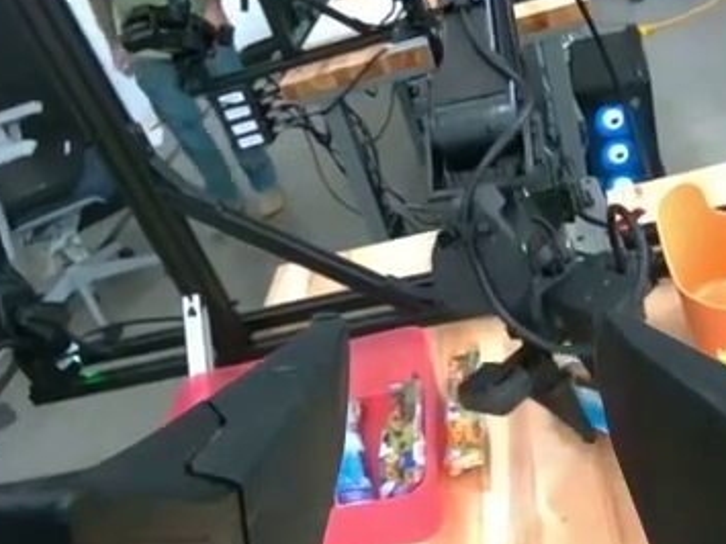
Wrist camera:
Between the point at (377, 64) and the point at (616, 279), the more distant from the lens is the point at (377, 64).
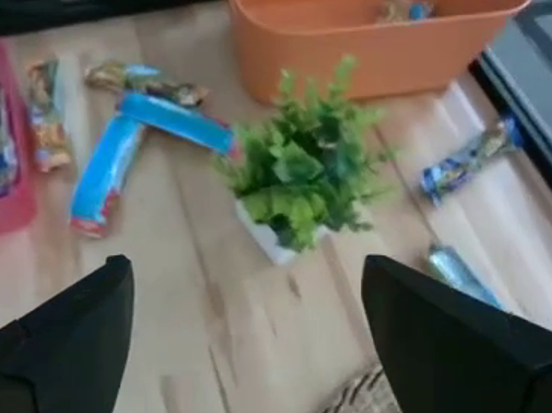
Between the point at (77, 247) and the point at (488, 141), the more distant from the lens is the point at (488, 141).
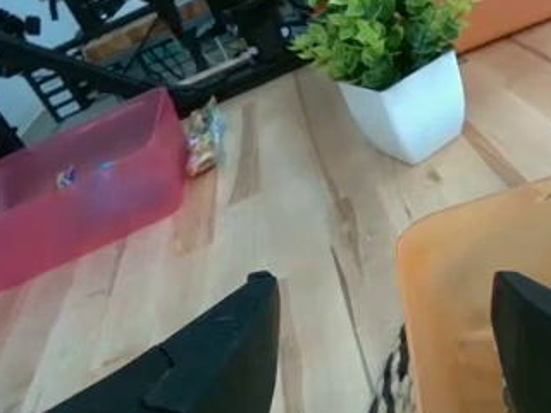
Between the point at (438, 18) and the point at (78, 334), the more distant from the lens is the point at (78, 334).
